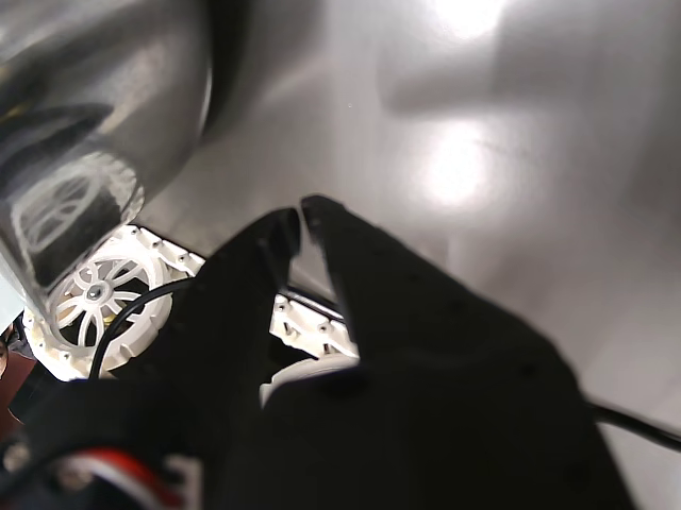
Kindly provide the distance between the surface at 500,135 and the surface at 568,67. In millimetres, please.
roughly 30 mm
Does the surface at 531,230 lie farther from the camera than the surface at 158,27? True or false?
true
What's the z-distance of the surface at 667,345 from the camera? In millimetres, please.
Depth: 118 mm.
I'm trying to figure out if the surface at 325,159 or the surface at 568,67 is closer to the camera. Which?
That would be the surface at 568,67.
